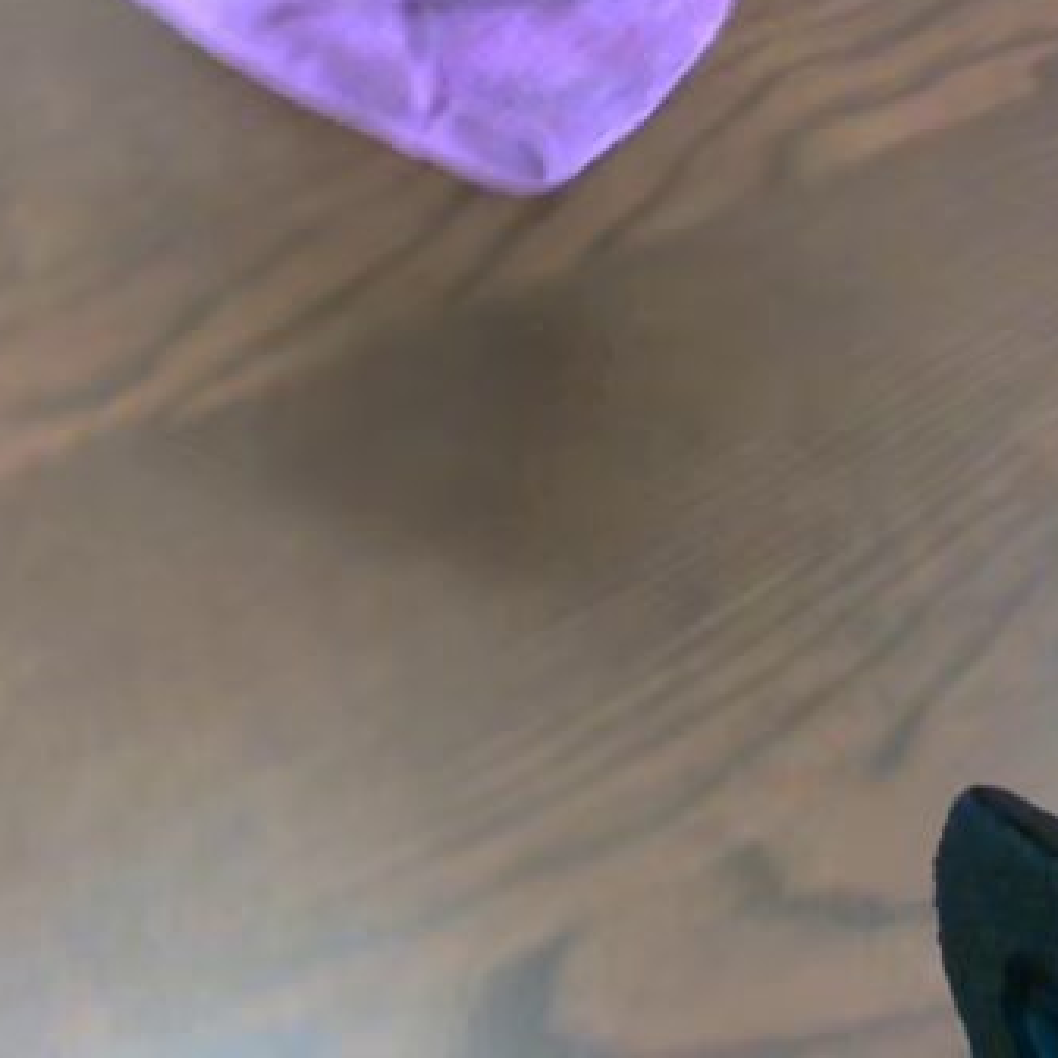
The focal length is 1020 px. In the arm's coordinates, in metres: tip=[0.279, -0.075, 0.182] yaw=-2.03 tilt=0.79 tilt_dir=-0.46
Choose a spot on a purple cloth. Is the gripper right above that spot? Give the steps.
Purple cloth: at (494, 42)
Where the gripper would land: (436, 868)
Error right in the picture: about 0.018 m
Error up in the picture: about 0.258 m
Picture right, in the arm's axes = (cos(yaw), sin(yaw)) = (cos(-2.03), sin(-2.03)) = (-0.443, -0.896)
Picture up, in the arm's axes = (-sin(yaw), cos(yaw)) = (0.896, -0.443)
Move = error right * picture right + error up * picture up = 0.018 * (-0.443, -0.896) + 0.258 * (0.896, -0.443) = (0.223, -0.130) m
New position = tip + move = (0.279, -0.075) + (0.223, -0.130) = (0.502, -0.205) m
Length of the move = sqrt(0.223^2 + (-0.130)^2) = 0.258 m
Lined up (within 0.02 m)? 0.258 >= 0.02, so no
